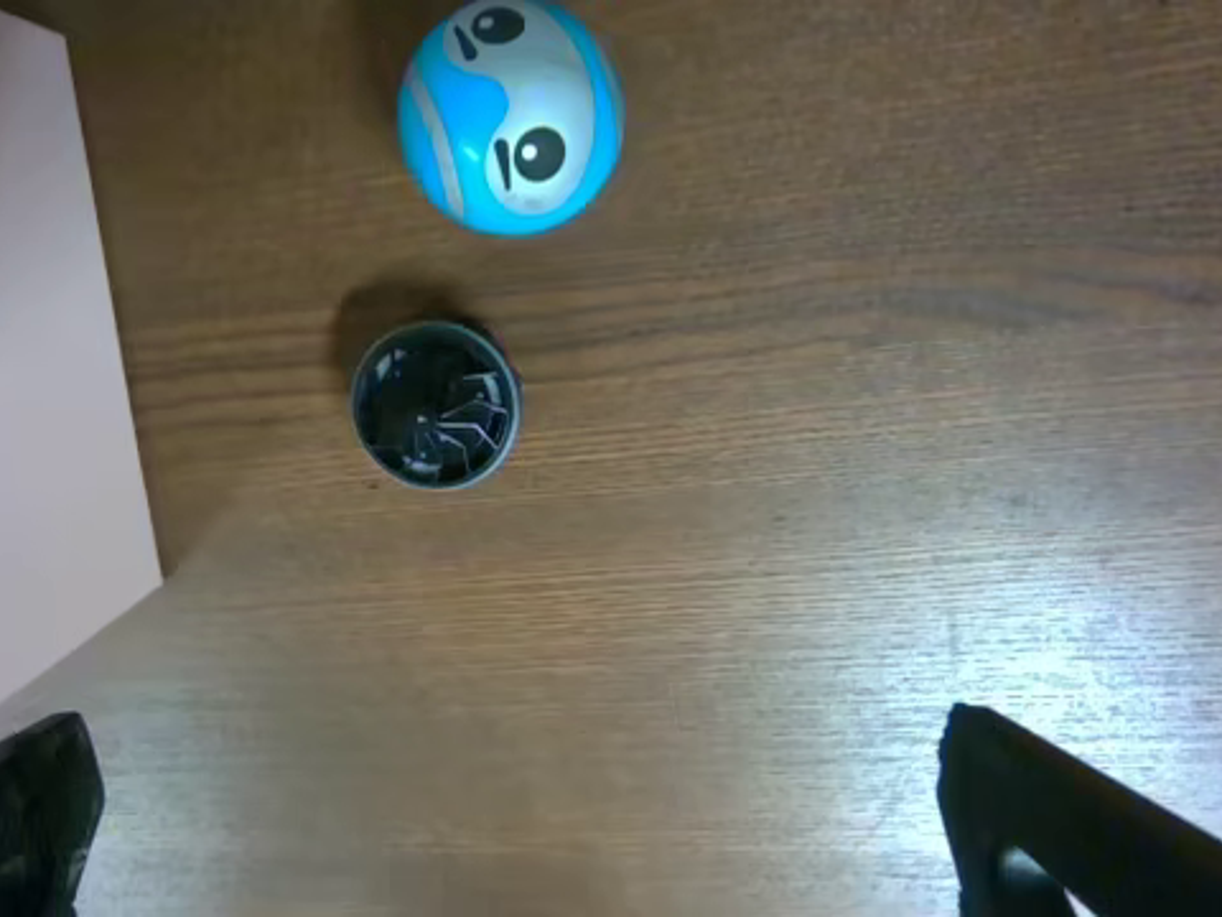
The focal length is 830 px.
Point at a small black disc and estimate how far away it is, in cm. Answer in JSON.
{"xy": [431, 403], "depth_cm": 25.3}
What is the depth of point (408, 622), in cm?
29.8
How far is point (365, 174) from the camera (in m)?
0.262
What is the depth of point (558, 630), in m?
0.291
